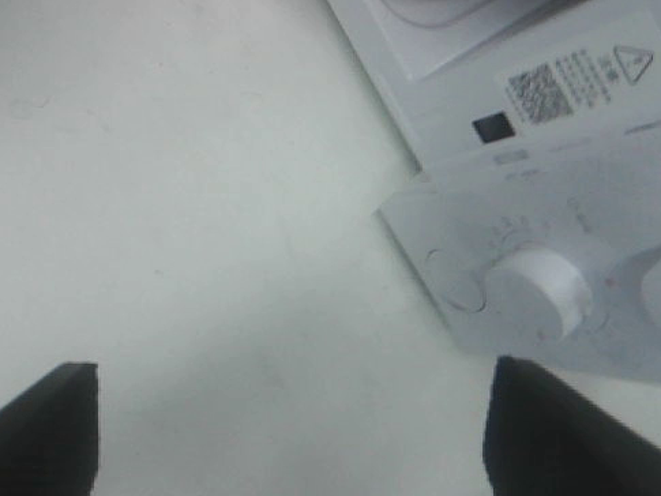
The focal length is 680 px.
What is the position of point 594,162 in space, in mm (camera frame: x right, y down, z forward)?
(84, -27, 223)

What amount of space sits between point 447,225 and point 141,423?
0.528 feet

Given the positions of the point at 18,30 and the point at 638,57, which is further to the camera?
the point at 18,30

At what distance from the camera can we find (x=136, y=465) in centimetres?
29.4

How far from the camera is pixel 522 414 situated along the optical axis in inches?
4.25

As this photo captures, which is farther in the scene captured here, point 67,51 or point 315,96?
point 315,96

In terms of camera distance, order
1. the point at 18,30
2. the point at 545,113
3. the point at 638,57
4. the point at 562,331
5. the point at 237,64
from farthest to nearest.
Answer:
the point at 237,64 → the point at 18,30 → the point at 562,331 → the point at 545,113 → the point at 638,57

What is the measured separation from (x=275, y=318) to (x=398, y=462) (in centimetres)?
9.7

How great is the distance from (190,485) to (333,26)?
23.5cm

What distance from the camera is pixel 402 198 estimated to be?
32.8 cm

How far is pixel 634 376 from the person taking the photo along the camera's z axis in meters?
0.268

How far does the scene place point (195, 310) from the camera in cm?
31.1

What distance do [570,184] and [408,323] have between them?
141mm

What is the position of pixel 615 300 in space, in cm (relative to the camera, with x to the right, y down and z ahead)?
(10.1, 1.8, 24.9)

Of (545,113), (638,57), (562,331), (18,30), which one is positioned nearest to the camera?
(638,57)

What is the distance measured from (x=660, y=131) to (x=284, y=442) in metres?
0.210

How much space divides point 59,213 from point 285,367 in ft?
0.412

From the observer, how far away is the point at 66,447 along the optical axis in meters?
0.101

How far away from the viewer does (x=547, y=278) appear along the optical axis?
26.0cm

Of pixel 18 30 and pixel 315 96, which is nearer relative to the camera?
pixel 18 30

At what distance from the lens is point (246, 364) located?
1.047 feet

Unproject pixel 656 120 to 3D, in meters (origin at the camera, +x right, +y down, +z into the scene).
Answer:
(0.091, -0.036, 0.197)

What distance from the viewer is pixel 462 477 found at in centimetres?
36.0
